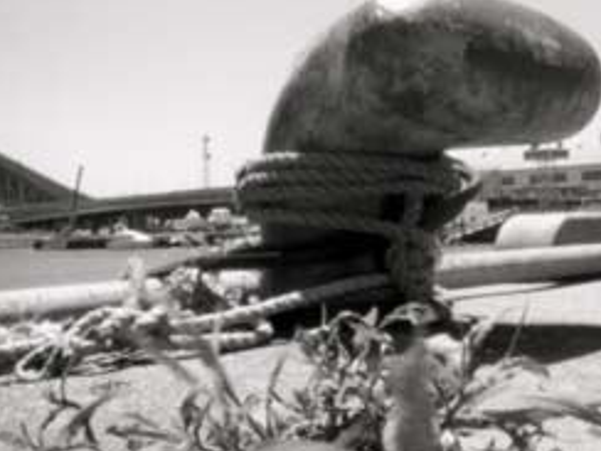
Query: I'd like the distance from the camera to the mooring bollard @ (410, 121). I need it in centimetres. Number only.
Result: 111.5
